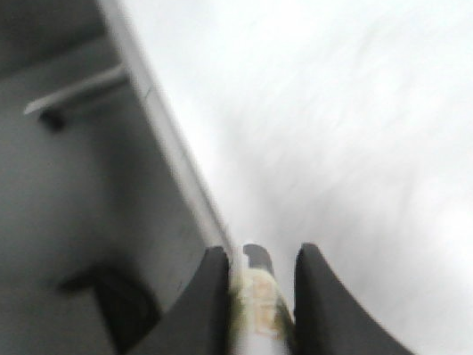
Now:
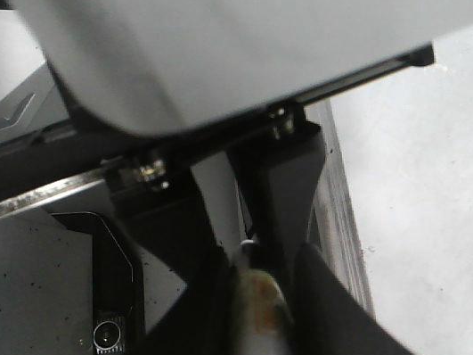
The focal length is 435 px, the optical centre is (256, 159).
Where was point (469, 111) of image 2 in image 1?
[247, 94]
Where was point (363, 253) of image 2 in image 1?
[228, 230]
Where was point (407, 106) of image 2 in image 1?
[212, 106]
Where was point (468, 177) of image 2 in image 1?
[264, 145]
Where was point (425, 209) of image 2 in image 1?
[249, 180]
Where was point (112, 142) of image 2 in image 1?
out of view
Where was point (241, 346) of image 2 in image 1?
on the gripper
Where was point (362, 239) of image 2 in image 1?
[223, 220]
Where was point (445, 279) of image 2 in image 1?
[278, 227]
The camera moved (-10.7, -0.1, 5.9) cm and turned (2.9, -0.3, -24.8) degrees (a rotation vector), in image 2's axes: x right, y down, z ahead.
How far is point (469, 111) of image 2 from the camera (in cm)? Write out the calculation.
In image 1: (247, 94)
Lens distortion: small
With the camera's turn undone = (247, 94) rotated by (-2.9, 0.3, 24.8) degrees = (273, 118)
Disparity in x = 273 - 469 = -196 px
Pixels from centre = 273 - 256 = 17 px
Depth = (focal length · move right - pixels from centre · move ahead) / disparity = (435 · (-10.7) - 17 · 5.9) / (-196) = (-4654.5 - 100.3) / (-196) = -4754.8 / (-196) = 24.3 cm
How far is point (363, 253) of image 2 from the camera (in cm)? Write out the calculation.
In image 1: (228, 230)
Lens distortion: small
With the camera's turn undone = (228, 230) rotated by (-2.9, 0.3, 24.8) degrees = (198, 234)
Disparity in x = 198 - 363 = -165 px
Pixels from centre = 198 - 256 = -58 px
Depth = (focal length · move right - pixels from centre · move ahead) / disparity = (435 · (-10.7) - (-58) · 5.9) / (-165) = (-4654.5 - (-342.2)) / (-165) = -4312.3 / (-165) = 26.1 cm
